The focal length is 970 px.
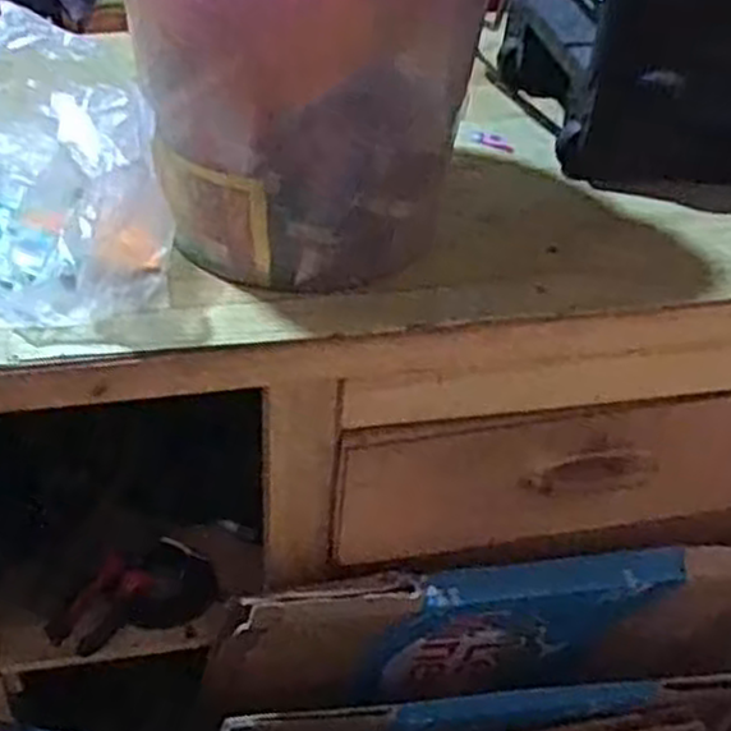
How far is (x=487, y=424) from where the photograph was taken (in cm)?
74.2

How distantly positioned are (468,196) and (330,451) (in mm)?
243

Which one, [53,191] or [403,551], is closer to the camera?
[53,191]

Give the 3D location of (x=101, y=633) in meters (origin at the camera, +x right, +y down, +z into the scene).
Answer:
(-0.235, 0.238, 0.831)

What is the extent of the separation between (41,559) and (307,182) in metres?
0.420

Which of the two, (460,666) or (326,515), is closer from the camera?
(326,515)

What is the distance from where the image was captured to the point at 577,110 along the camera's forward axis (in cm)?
82.2

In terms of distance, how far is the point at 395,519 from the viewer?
0.780 meters

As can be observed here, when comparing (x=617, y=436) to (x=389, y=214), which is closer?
(x=389, y=214)

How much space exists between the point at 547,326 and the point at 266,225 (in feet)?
0.677

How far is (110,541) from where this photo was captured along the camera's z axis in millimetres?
871

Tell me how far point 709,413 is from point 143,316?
0.443 metres

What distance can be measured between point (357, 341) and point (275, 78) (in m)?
0.178

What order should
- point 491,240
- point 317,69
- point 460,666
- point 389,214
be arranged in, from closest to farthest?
point 317,69
point 389,214
point 491,240
point 460,666

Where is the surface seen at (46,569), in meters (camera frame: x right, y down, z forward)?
(-0.284, 0.181, 0.832)

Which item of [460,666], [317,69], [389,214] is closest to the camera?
[317,69]

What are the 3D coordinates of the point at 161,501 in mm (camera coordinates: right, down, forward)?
(-195, 130, 903)

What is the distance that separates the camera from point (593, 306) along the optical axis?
68.9cm

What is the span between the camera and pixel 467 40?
0.653 metres

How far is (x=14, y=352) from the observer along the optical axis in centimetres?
61.8

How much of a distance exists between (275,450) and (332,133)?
9.04 inches

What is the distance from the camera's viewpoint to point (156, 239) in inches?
26.23

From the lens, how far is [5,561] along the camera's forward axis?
32.73 inches
